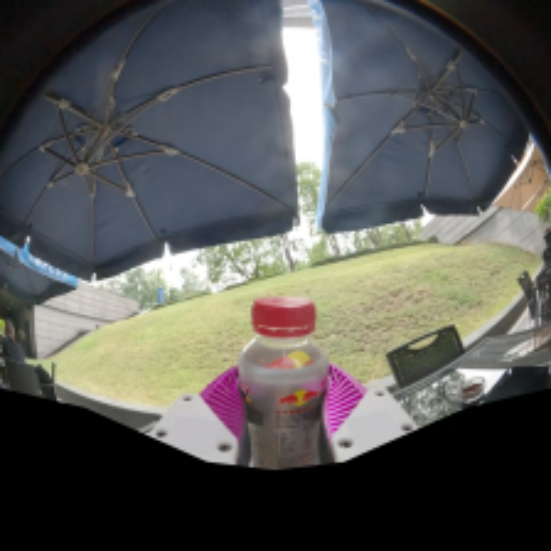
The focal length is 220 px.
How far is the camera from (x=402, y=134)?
48.75 inches

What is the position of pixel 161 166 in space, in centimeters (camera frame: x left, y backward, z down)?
(88.3, -132.4, -83.8)

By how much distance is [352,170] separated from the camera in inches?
60.81

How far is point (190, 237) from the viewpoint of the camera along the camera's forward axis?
6.190 ft

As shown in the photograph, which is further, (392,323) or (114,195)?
(392,323)

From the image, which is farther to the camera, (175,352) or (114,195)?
(175,352)

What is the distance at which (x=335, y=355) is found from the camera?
2.885 metres

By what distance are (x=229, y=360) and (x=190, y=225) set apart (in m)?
2.268

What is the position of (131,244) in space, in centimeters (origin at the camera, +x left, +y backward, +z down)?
(153.5, -189.8, -32.2)

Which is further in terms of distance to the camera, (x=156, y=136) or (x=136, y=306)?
(x=136, y=306)

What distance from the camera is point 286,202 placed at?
5.962 feet

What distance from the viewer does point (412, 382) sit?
709mm

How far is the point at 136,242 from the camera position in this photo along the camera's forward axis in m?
1.886

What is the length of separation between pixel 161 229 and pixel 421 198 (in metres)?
2.721

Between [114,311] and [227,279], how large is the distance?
394.2cm

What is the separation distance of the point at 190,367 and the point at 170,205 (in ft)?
8.730

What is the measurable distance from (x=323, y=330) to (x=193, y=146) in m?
3.239

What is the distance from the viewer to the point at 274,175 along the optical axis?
1572 millimetres

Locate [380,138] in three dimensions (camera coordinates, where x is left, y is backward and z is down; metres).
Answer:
(-0.819, -1.287, -1.070)

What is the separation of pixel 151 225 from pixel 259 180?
110.1cm

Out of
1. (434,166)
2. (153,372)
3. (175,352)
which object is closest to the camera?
(434,166)

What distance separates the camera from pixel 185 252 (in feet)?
6.197

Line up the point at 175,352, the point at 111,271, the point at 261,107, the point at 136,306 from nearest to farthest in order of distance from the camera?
the point at 261,107
the point at 111,271
the point at 175,352
the point at 136,306
